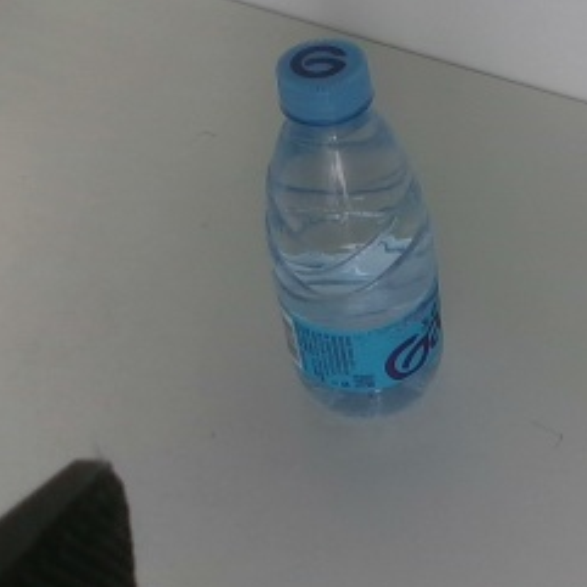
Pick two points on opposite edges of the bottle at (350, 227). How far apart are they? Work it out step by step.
True size ≈ 6.0 cm
Edges: (270, 242), (428, 213)
Size in the image = √((428 - 270)² + (242 - 213)²) = 161 px
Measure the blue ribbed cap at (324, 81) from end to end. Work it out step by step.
True size ≈ 3.0 cm
Edges: (278, 88), (367, 76)
Size in the image = √((367 - 278)² + (88 - 76)²) = 90 px
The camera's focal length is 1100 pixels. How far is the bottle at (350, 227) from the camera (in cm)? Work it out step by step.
Distance from the camera = focal length · true size / size in the image = 1100 · 6.0 / 161 = 41.0 cm
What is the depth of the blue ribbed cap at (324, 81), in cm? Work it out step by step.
Distance from the camera = focal length · true size / size in the image = 1100 · 3.0 / 90 = 36.7 cm
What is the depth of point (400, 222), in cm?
40.1
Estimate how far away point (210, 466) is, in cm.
45.6
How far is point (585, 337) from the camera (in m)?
0.493
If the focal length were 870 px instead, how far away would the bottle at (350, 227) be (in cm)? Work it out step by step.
Distance from the camera = focal length · true size / size in the image = 870 · 6.0 / 161 = 32.4 cm
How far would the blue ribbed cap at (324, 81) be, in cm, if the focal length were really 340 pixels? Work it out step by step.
Distance from the camera = focal length · true size / size in the image = 340 · 3.0 / 90 = 11.3 cm
